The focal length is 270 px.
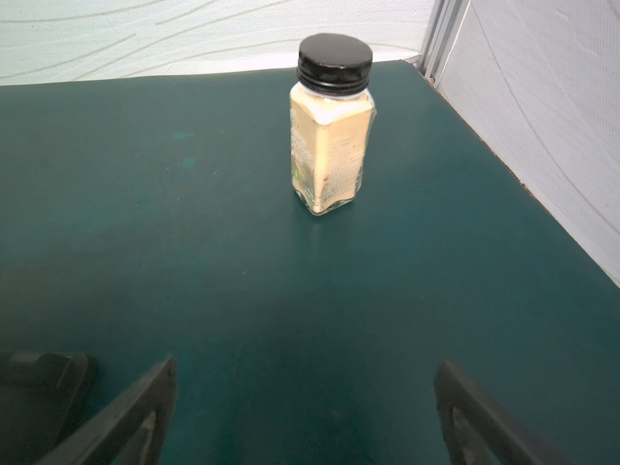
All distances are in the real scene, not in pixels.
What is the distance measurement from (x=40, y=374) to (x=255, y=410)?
4.41 inches

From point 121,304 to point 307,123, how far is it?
0.519 feet

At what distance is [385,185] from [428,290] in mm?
94

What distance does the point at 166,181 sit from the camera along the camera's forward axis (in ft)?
0.76

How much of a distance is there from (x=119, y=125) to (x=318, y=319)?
0.28 metres

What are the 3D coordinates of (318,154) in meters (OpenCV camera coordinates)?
(0.005, -0.046, 0.165)

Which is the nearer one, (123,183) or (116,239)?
(116,239)

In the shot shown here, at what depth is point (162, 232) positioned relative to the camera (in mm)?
201

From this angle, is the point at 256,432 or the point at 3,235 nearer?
the point at 256,432

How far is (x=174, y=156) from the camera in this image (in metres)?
0.25

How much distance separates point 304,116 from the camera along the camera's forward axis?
0.16 metres

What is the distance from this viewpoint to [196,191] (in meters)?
0.23

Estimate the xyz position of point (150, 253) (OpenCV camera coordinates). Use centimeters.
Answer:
(-11.5, 1.4, 19.0)

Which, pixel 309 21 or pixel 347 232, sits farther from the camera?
pixel 309 21

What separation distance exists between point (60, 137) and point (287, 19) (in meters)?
0.29

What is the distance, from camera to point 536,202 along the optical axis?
22.9 cm

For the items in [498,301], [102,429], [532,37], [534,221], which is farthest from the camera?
[532,37]

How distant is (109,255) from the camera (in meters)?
0.19

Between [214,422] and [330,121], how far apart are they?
16.1 centimetres

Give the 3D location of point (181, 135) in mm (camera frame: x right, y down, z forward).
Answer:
(-133, -95, 270)

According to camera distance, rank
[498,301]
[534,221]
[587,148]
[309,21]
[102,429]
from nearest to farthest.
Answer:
[102,429], [498,301], [534,221], [587,148], [309,21]

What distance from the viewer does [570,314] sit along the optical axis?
174mm

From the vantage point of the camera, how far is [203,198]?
0.22m
